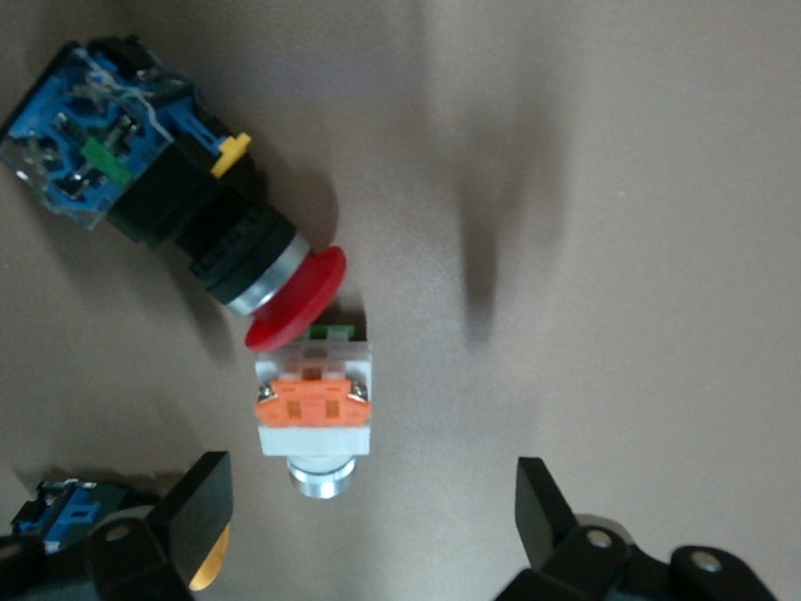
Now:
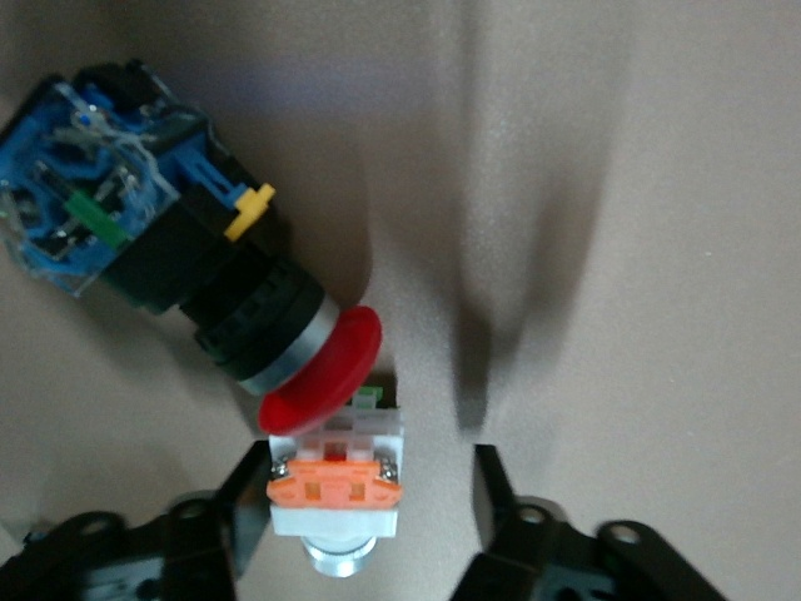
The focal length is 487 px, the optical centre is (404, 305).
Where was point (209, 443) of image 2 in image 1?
[203, 386]
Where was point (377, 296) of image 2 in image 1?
[344, 239]
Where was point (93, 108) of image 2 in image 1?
[103, 69]
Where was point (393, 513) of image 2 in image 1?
[365, 430]
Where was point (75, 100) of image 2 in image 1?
[90, 62]
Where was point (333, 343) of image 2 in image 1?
[304, 270]
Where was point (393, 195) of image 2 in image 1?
[352, 149]
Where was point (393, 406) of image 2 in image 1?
[364, 339]
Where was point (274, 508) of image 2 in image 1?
[261, 429]
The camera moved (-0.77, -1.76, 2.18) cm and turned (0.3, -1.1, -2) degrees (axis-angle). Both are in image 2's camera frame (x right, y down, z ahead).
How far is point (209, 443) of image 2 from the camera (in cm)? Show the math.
Same point in image 1: (203, 386)
Lens distortion: small
Corrected for the turn = (203, 386) rotated by (-0.3, 1.1, 2) degrees = (211, 381)
Shift in y = 381 - 443 = -62 px
Pixels from centre = 381 - 305 = 76 px
Depth = (focal length * move down - pixels from centre * move ahead) / shift = (487 * (-1.76) - 76 * 2.18) / (-62) = (-857.12 - 165.68) / (-62) = -1022.8 / (-62) = 16.5 cm
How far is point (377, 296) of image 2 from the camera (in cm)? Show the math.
Same point in image 1: (344, 239)
Lens distortion: small
Corrected for the turn = (344, 239) rotated by (-0.3, 1.1, 2) degrees = (356, 240)
Shift in y = 240 - 296 = -56 px
Pixels from centre = 240 - 305 = -65 px
Depth = (focal length * move down - pixels from centre * move ahead) / shift = (487 * (-1.76) - (-65) * 2.18) / (-56) = (-857.12 - (-141.7)) / (-56) = -715.42 / (-56) = 12.8 cm
